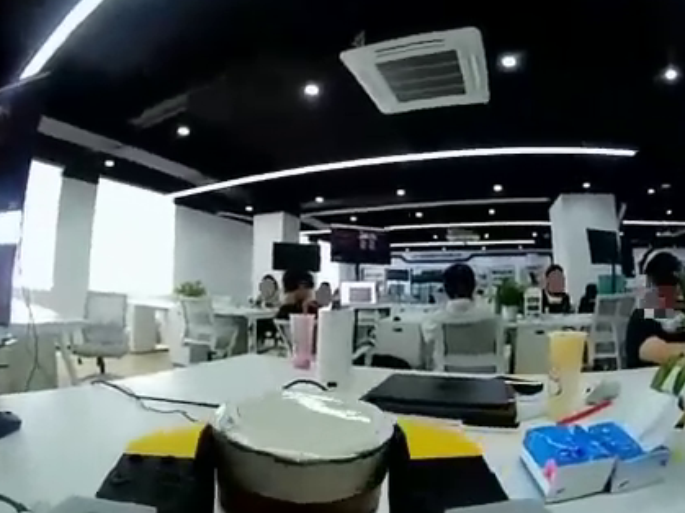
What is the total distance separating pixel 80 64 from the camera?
80.95 inches

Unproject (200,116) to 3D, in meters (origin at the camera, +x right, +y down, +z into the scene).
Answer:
(-1.510, -1.559, 3.333)

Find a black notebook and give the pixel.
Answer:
(443, 396)

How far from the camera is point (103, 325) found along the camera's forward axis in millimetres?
2533

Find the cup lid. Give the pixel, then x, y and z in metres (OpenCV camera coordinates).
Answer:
[303, 438], at (-0.010, 0.053, 0.089)

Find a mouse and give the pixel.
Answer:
(0, 422)

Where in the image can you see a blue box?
[574, 455]

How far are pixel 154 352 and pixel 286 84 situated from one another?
369.2 centimetres

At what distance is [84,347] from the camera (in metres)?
2.283

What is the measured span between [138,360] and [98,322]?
1225 mm

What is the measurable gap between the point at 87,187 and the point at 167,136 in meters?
1.597

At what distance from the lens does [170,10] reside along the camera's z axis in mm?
1770

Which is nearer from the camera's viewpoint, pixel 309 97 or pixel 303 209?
pixel 309 97

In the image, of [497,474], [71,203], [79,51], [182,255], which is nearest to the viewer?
[497,474]

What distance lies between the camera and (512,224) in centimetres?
547.2

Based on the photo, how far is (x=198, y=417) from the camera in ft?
1.909

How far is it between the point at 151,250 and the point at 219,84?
3.319m

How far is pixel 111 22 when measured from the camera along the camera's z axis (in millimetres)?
1703

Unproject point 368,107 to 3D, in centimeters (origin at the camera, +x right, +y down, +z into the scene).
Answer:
(29.5, -150.2, 324.8)

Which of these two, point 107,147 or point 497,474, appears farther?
point 107,147

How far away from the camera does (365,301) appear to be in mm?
3223
